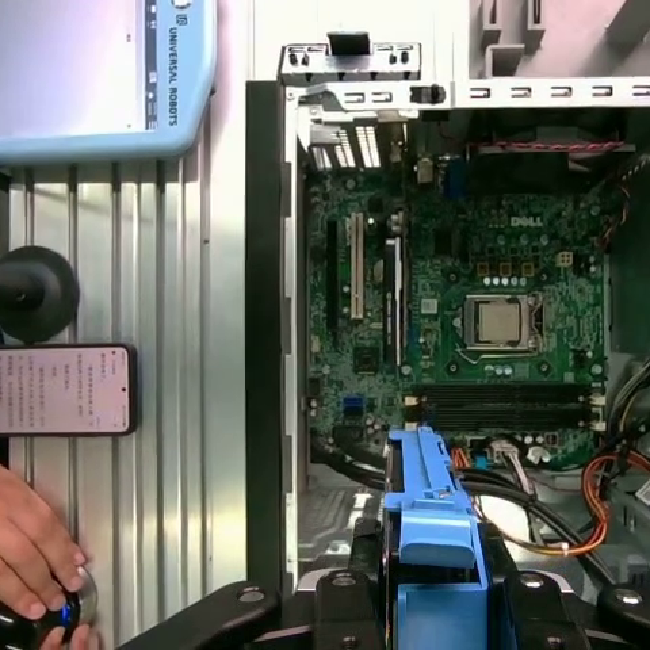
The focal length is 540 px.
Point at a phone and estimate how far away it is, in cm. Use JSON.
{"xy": [33, 389], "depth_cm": 45.8}
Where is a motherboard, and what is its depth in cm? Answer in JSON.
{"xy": [457, 304], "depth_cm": 44.3}
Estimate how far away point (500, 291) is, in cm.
44.2
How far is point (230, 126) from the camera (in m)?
0.47
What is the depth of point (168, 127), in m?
0.43
